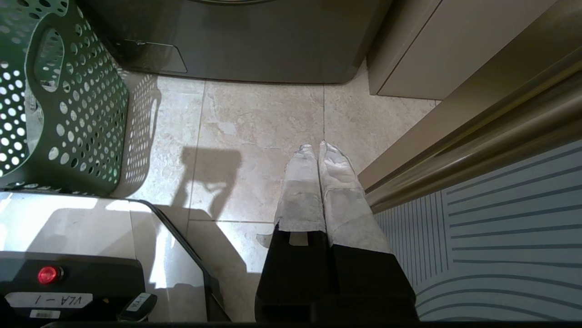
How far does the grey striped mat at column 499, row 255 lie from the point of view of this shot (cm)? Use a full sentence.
From the lens, the grey striped mat at column 499, row 255 is about 23.3 cm away.
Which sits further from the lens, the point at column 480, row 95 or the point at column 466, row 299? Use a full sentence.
Comparing the point at column 480, row 95 and the point at column 466, row 299, the more distant object is the point at column 466, row 299.
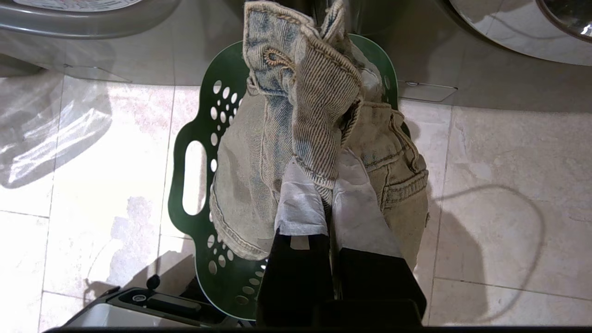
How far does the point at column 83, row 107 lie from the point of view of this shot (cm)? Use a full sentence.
From the lens, the point at column 83, row 107 is about 80.6 cm away.
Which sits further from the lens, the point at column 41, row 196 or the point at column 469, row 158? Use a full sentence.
Comparing the point at column 41, row 196 and the point at column 469, row 158, the more distant object is the point at column 41, row 196.
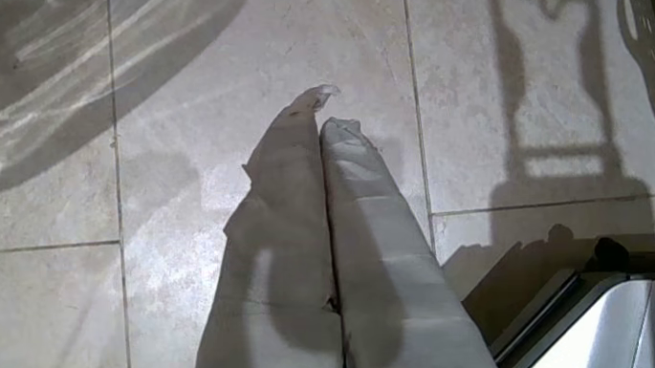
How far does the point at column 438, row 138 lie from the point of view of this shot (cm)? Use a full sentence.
From the lens, the point at column 438, row 138 is about 70.3 cm away.
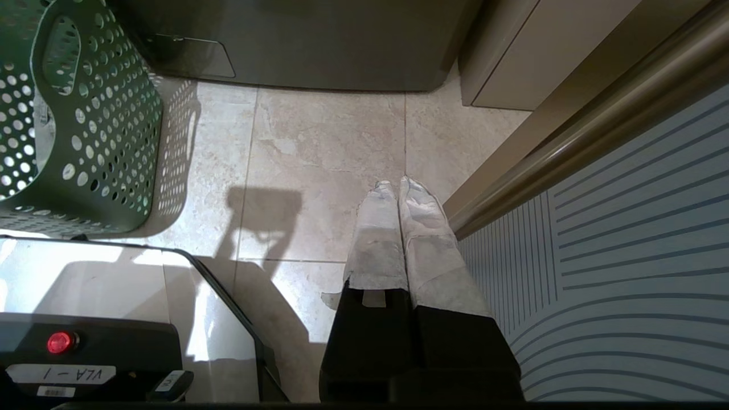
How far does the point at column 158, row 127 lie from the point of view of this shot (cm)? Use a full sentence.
From the lens, the point at column 158, row 127 is about 76.0 cm away.
